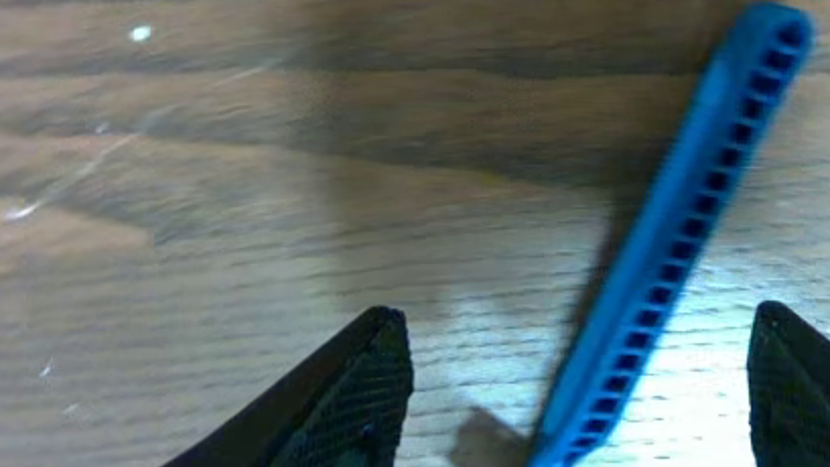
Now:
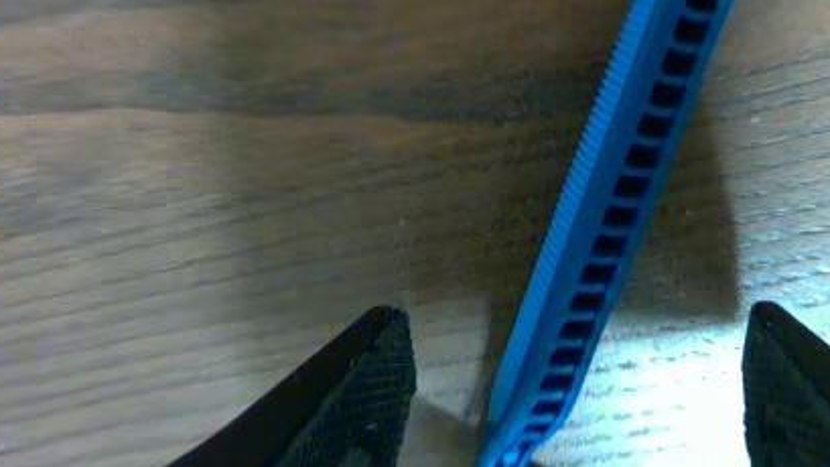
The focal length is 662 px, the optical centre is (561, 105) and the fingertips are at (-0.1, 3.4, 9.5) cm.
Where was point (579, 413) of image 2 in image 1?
[617, 434]
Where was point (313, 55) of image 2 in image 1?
[433, 119]
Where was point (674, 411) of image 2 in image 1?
[694, 440]
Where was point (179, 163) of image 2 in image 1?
[313, 195]
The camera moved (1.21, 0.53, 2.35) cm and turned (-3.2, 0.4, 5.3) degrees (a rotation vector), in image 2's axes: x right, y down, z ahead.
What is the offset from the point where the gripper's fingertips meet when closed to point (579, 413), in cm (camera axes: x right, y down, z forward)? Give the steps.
Same point in image 1: (617, 434)
Lens distortion: small
With the camera's turn undone = (617, 434) rotated by (3.2, -0.4, -5.3) degrees = (639, 383)
Shift in x = 639 - 579 = 60 px
Pixels from centre = 639 - 561 = 78 px
Depth = (focal length * move right - pixels from centre * move ahead) / shift = (662 * 1.21 - 78 * 2.35) / 60 = (801.02 - 183.3) / 60 = 617.72 / 60 = 10.3 cm
Right of the camera = (x - centre x) * depth / focal length = (579 - 561) * 10.3 / 662 = 0.3 cm
Down from the camera = (y - centre y) * depth / focal length = (413 - 105) * 10.3 / 662 = 4.8 cm
From the fingertips = (right, down, depth) - fingertips = (0.3, 4.8, 10.3) - (-0.1, 3.4, 9.5) = (0.4, 1.4, 0.8) cm
Between the fingers? maybe
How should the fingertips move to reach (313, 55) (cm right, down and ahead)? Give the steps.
Same point in image 1: (433, 119)
Lens distortion: small
With the camera's turn undone = (433, 119) rotated by (3.2, -0.4, -5.3) degrees = (428, 94)
Shift in x = 428 - 313 = 115 px
Pixels from centre = 428 - 561 = -133 px
Depth = (focal length * move right - pixels from centre * move ahead) / shift = (662 * 1.21 - (-133) * 2.35) / 115 = (801.02 - (-312.55)) / 115 = 1113.57 / 115 = 9.7 cm
Right of the camera = (x - centre x) * depth / focal length = (313 - 561) * 9.7 / 662 = -3.6 cm
Down from the camera = (y - centre y) * depth / focal length = (55 - 105) * 9.7 / 662 = -0.7 cm
From the fingertips = (right, down, depth) - fingertips = (-3.6, -0.7, 9.7) - (-0.1, 3.4, 9.5) = (-3.5, -4.1, 0.2) cm
Between the fingers? no
